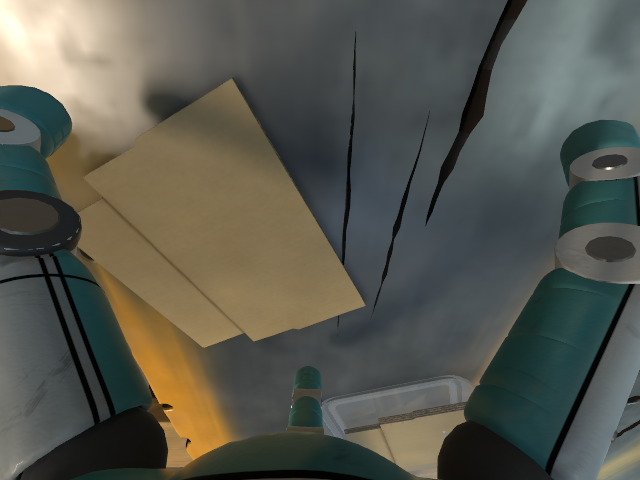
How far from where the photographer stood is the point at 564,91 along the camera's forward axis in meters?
0.121

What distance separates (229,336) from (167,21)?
183 millimetres

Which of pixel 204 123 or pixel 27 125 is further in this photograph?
pixel 204 123

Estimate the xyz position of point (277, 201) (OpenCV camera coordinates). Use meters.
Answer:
(-0.022, -0.020, 0.143)

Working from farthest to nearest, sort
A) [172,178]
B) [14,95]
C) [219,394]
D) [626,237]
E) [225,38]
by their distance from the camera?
[219,394], [172,178], [225,38], [14,95], [626,237]

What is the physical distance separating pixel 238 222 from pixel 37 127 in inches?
3.28

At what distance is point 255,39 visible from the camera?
108 mm

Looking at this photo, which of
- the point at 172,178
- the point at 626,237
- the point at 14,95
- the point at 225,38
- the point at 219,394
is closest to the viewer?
the point at 626,237

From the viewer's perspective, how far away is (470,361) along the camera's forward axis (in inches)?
9.33

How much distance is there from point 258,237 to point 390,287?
3.63 inches

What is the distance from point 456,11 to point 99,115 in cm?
15.1

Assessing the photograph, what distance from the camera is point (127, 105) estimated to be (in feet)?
0.390

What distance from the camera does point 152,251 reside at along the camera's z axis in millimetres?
160

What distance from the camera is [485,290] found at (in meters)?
0.189

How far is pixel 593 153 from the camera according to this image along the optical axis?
8.0 centimetres

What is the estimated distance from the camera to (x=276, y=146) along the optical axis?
0.131 meters

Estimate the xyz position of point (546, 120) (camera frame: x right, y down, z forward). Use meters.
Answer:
(0.104, -0.055, 0.128)

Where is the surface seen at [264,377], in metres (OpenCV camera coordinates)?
(-0.048, 0.119, 0.240)

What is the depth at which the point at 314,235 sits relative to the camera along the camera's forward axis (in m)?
0.156

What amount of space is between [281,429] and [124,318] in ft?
0.671

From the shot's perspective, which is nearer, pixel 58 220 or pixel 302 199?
pixel 58 220

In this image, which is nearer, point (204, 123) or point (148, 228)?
point (204, 123)

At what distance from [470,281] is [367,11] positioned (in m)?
0.161
